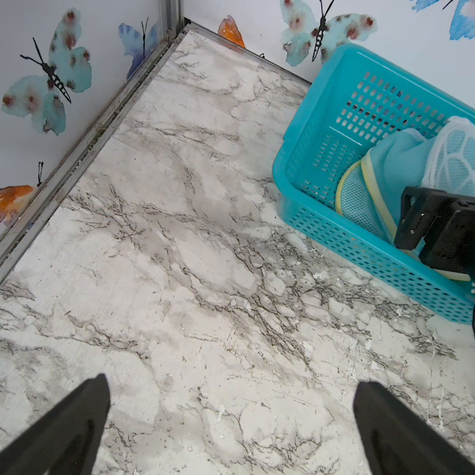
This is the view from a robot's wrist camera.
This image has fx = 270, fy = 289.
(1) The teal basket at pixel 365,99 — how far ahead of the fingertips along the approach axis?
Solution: about 38.1 centimetres
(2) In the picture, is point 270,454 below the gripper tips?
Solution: yep
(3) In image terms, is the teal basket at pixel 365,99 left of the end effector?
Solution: nope
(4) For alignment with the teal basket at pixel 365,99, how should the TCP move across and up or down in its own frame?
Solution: right 20.1 centimetres, then up 8.6 centimetres
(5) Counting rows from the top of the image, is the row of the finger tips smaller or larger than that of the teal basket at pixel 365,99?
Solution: larger
